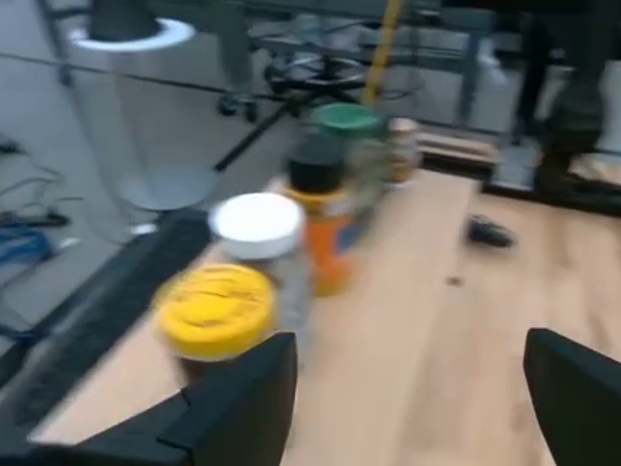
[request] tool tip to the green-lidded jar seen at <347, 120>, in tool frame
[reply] Left by 1.2 inches, up by 1.5 inches, forward by 11.0 inches.
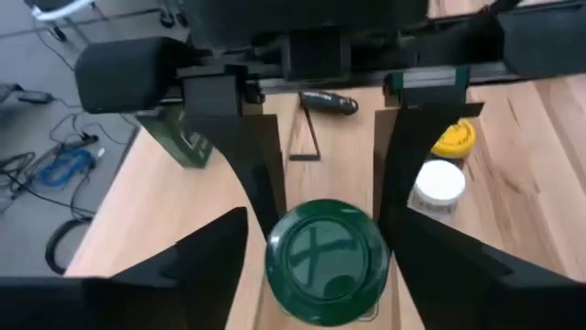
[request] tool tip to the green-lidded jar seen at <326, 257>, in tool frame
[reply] Right by 0.0 inches, down by 0.4 inches, back by 0.4 inches.
